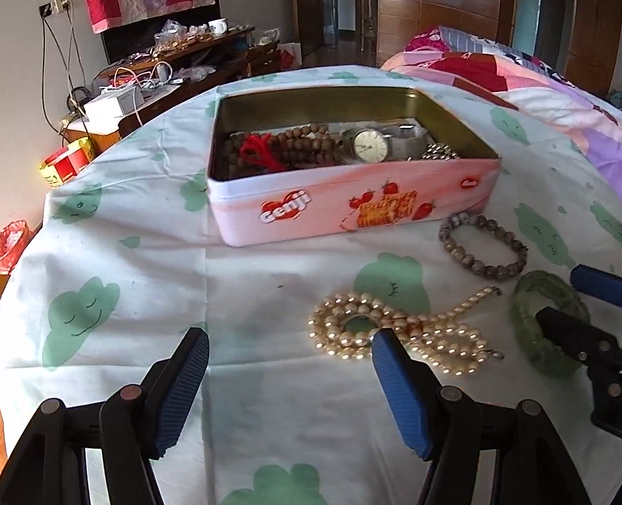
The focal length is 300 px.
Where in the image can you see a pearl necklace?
[403, 326]

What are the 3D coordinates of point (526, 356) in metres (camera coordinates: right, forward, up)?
(0.118, 0.124, -0.055)

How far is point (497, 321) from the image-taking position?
0.462 feet

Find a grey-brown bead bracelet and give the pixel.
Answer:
[483,246]

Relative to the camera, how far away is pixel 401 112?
0.284 metres

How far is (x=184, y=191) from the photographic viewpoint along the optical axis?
21.3 centimetres

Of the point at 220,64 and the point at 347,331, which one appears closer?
the point at 347,331

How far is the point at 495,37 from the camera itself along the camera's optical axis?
1869 mm

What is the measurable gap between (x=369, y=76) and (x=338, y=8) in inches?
190.88

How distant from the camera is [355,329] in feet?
0.455

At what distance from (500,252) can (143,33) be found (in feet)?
5.518

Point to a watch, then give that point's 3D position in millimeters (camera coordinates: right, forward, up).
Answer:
(371,146), at (49, 225, 84)

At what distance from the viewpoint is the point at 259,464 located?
0.303 ft

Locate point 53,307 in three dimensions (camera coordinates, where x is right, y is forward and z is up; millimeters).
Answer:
(-154, 128, -33)

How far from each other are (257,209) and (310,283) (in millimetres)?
50

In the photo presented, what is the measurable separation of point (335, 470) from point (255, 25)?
2732 millimetres

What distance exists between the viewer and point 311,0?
8.299 ft

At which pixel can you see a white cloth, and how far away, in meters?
(116,260), 0.155 meters

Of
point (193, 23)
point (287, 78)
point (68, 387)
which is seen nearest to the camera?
point (68, 387)

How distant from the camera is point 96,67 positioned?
95.1 cm

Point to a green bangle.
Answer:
(527, 324)

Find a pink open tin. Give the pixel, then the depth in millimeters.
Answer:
(349, 207), 172 millimeters

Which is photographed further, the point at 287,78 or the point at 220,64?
the point at 220,64
